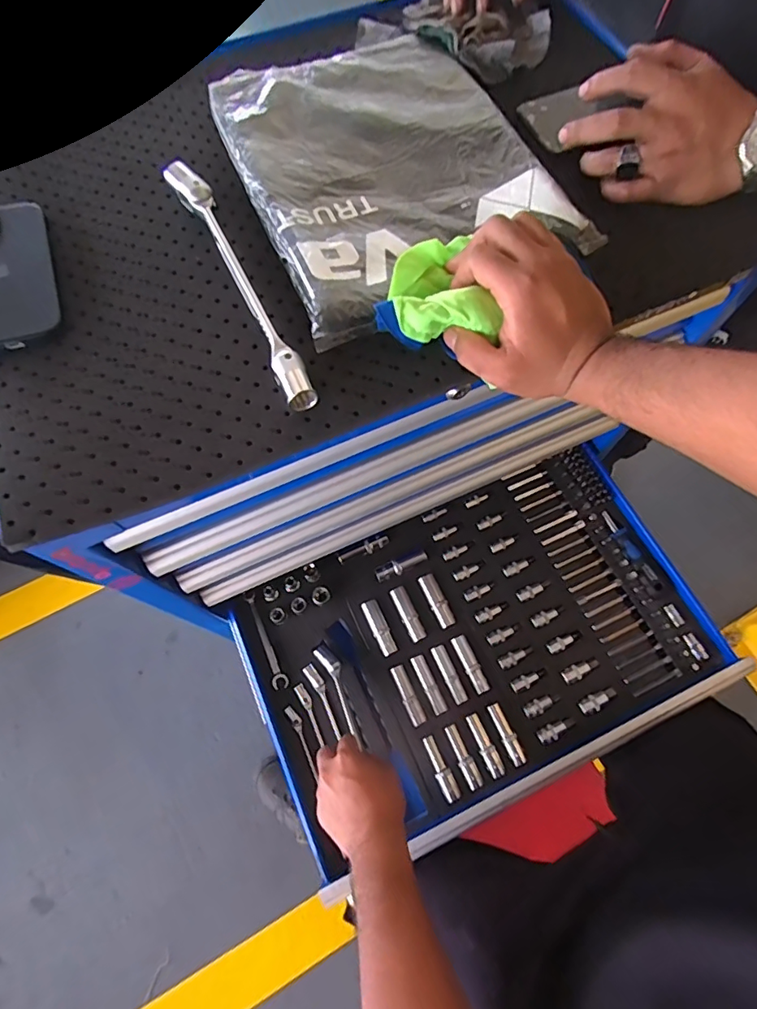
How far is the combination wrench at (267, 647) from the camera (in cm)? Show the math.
Edge pixels: (252, 593), (282, 689)
Real size across the view ≈ 14.0 cm
Size in the image = √((282 - 252)² + (689 - 593)²) = 101 px
Focal length ≈ 510 px
Distance from the camera = focal length · real size / size in the image = 510 · 14.0 / 101 = 70.7 cm
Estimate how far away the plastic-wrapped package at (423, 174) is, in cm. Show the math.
Edge pixels: (314, 342), (605, 236)
Real size across the view ≈ 27.2 cm
Size in the image = √((605 - 314)² + (342 - 236)²) = 310 px
Distance from the camera = focal length · real size / size in the image = 510 · 27.2 / 310 = 44.7 cm
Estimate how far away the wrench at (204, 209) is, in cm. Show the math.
Edge pixels: (175, 161), (312, 409)
Real size across the view ≈ 22.7 cm
Size in the image = √((312 - 175)² + (409 - 161)²) = 283 px
Distance from the camera = focal length · real size / size in the image = 510 · 22.7 / 283 = 40.9 cm
